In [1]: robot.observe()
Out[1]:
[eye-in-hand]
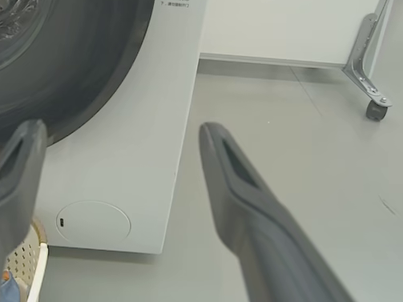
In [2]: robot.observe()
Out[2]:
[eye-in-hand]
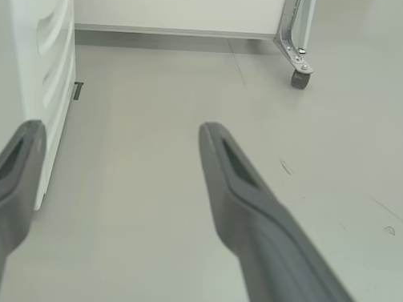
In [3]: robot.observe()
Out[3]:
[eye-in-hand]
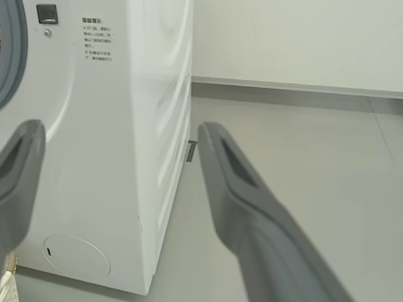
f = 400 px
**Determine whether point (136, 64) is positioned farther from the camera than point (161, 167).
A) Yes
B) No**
B

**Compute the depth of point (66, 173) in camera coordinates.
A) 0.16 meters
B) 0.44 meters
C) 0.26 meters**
B

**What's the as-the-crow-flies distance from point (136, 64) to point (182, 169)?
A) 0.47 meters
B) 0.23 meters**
A

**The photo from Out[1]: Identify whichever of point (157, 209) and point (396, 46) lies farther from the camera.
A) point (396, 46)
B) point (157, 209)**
A

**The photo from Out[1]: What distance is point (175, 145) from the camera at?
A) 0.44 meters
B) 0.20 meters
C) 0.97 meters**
A

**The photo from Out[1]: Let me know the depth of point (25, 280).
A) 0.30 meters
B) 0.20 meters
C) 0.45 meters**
C

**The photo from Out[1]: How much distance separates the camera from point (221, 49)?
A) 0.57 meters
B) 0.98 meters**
B

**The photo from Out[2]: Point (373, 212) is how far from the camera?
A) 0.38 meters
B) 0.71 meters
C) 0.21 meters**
B

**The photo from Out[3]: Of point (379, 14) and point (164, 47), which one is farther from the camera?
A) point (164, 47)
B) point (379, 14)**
B

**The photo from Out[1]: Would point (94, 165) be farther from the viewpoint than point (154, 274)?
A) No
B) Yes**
A

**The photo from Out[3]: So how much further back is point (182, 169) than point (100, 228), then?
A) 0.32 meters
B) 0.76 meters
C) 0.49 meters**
A

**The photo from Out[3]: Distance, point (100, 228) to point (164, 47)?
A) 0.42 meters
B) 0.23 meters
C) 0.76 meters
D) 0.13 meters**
B

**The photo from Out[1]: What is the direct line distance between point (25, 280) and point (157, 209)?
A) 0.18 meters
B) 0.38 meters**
A

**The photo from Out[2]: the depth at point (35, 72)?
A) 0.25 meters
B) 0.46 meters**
B

